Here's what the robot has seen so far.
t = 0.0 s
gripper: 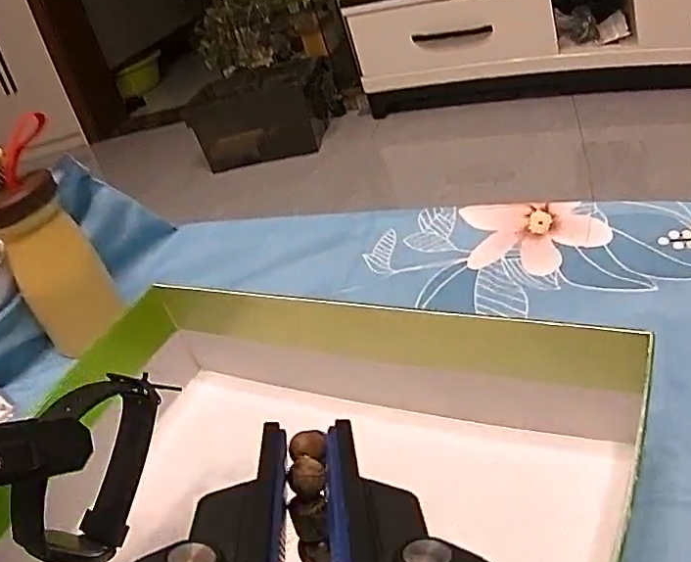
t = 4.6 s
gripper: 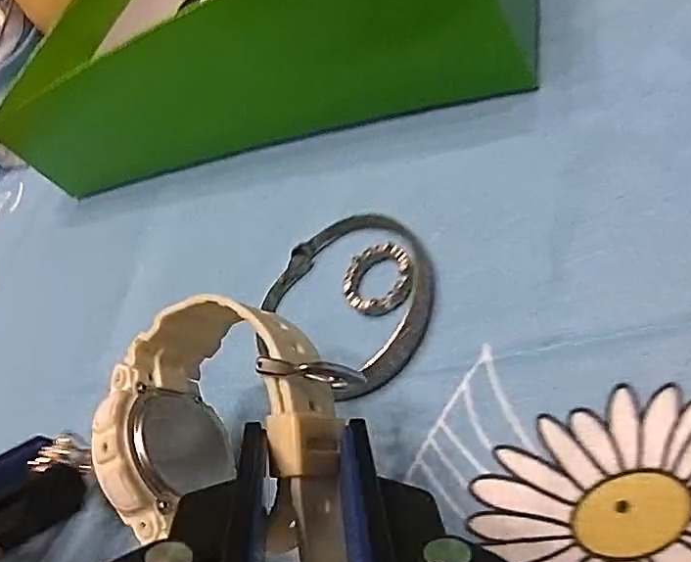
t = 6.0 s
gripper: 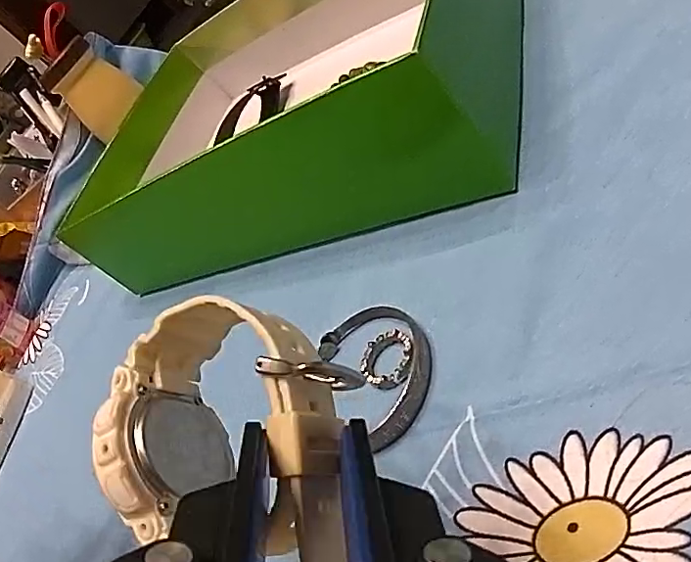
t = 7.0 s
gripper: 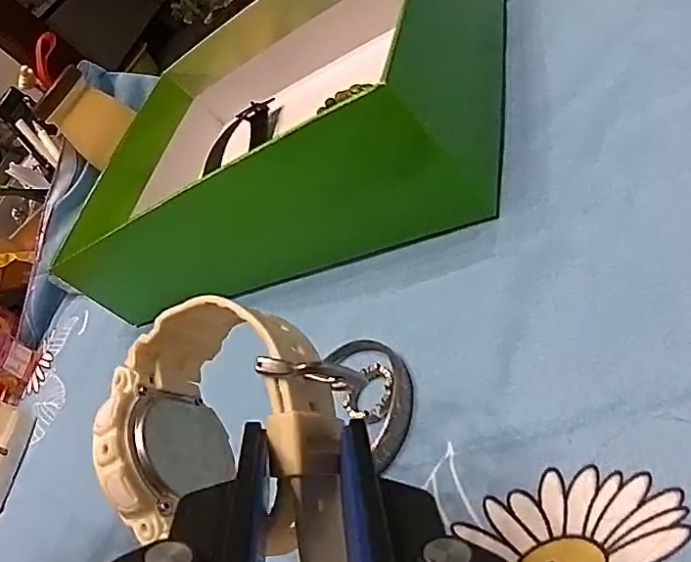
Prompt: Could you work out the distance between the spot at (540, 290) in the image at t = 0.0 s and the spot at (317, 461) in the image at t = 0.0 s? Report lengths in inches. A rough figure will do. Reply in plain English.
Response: Between the spot at (540, 290) in the image at t = 0.0 s and the spot at (317, 461) in the image at t = 0.0 s, the distance is 11 in.

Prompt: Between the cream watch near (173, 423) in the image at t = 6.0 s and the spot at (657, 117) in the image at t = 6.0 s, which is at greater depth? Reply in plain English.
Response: Between the cream watch near (173, 423) in the image at t = 6.0 s and the spot at (657, 117) in the image at t = 6.0 s, the greater distance from the camera belongs to the spot at (657, 117) in the image at t = 6.0 s.

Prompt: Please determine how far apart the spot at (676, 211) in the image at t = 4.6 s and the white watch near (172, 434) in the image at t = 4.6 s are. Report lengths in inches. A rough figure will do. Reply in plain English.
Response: Going straight from the spot at (676, 211) in the image at t = 4.6 s to the white watch near (172, 434) in the image at t = 4.6 s covers 6 in.

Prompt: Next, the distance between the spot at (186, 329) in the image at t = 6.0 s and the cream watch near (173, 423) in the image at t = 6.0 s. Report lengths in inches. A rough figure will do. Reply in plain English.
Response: A straight line from the spot at (186, 329) in the image at t = 6.0 s to the cream watch near (173, 423) in the image at t = 6.0 s would be 1 in long.

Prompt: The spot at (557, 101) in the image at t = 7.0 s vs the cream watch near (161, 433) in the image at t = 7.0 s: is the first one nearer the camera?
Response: no

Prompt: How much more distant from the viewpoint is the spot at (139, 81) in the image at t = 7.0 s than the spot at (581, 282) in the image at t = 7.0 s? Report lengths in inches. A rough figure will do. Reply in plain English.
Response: Subtracting the depth of the spot at (581, 282) in the image at t = 7.0 s from that of the spot at (139, 81) in the image at t = 7.0 s gives 17 in.

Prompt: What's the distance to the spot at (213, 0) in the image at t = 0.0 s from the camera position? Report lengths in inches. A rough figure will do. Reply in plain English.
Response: Looking through the camera, the spot at (213, 0) in the image at t = 0.0 s is about 79 in away.

